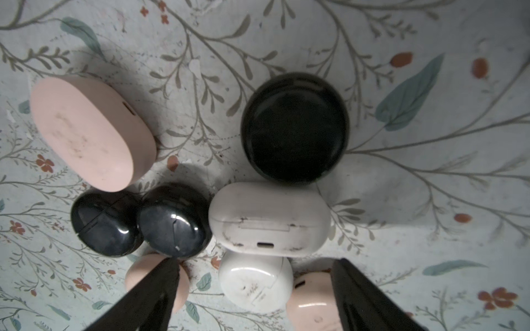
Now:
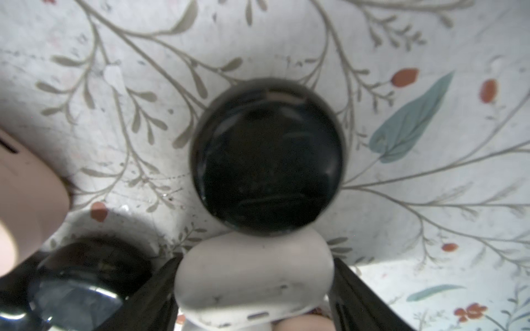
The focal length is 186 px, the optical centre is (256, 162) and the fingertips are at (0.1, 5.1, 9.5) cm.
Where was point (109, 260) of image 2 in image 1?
[185, 197]
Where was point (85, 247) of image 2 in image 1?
[166, 187]
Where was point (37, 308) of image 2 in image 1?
[140, 227]
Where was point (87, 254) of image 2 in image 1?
[170, 191]
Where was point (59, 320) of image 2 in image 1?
[153, 237]
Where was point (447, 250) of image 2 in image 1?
[460, 221]
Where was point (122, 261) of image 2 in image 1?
[192, 198]
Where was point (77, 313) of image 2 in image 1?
[165, 232]
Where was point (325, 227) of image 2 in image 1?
[340, 187]
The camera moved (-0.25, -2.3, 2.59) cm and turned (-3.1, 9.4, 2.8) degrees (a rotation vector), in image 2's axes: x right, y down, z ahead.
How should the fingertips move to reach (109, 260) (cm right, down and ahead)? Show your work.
Match in image 1: (185, 197)
Lens distortion: small
Without the rotation = (185, 197) rotated by (3.1, -9.4, -2.8) degrees = (150, 193)
Disparity in y = 193 - 260 = -67 px
Pixels from centre = 193 - 162 = 31 px
Depth = (focal length * move down - pixels from centre * move ahead) / disparity = (186 * (-2.3) - 31 * 2.59) / (-67) = (-427.8 - 80.29) / (-67) = -508.09 / (-67) = 7.6 cm
Right of the camera ≈ -6.0 cm
Down from the camera ≈ 3.8 cm
From the fingertips = (right, down, depth) - fingertips = (-6.0, 3.8, 7.6) - (0.1, 5.1, 9.5) = (-6.1, -1.3, -1.9) cm
Would the fingertips close on that exact spot? no
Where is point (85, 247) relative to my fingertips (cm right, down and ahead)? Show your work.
Match in image 1: (166, 187)
Lens distortion: small
Without the rotation = (166, 187) rotated by (3.1, -9.4, -2.8) degrees = (127, 184)
Disparity in y = 184 - 247 = -63 px
Pixels from centre = 184 - 162 = 22 px
Depth = (focal length * move down - pixels from centre * move ahead) / disparity = (186 * (-2.3) - 22 * 2.59) / (-63) = (-427.8 - 56.98) / (-63) = -484.78 / (-63) = 7.7 cm
Right of the camera ≈ -7.1 cm
Down from the camera ≈ 3.3 cm
From the fingertips = (right, down, depth) - fingertips = (-7.1, 3.3, 7.7) - (0.1, 5.1, 9.5) = (-7.2, -1.8, -1.8) cm
Would the fingertips close on that exact spot? no
